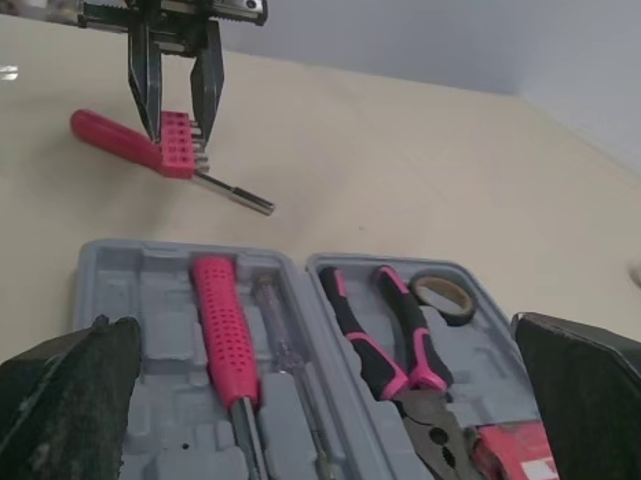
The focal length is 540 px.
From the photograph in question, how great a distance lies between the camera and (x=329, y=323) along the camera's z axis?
28.8 centimetres

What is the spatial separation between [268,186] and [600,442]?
37.5 centimetres

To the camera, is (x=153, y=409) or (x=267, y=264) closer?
(x=153, y=409)

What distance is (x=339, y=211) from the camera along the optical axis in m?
0.431

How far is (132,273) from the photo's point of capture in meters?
0.289

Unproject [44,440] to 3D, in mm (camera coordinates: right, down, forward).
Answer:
(-31, 22, 58)

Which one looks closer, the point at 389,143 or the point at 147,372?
the point at 147,372

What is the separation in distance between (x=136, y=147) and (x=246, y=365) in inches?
9.03

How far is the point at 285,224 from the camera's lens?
391mm

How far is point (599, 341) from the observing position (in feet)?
0.250

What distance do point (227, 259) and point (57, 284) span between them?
0.300 ft

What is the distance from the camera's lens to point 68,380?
6.6 cm

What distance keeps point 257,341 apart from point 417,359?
82 millimetres

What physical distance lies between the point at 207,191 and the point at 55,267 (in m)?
0.137

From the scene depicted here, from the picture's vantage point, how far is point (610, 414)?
72mm

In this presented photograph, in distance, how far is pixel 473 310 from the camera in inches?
13.35

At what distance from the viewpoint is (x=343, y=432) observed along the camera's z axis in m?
0.229

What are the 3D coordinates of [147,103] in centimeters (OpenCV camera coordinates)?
(-9.6, -7.5, 30.2)

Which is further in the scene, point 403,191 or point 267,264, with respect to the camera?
point 403,191

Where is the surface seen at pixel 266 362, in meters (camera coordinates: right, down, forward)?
(-0.027, 0.060, 0.261)

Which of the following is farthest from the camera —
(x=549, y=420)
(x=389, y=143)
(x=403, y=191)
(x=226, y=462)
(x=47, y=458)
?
(x=389, y=143)

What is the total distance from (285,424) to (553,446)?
157 millimetres

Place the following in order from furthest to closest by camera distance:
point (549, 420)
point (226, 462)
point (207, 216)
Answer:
point (207, 216) → point (226, 462) → point (549, 420)
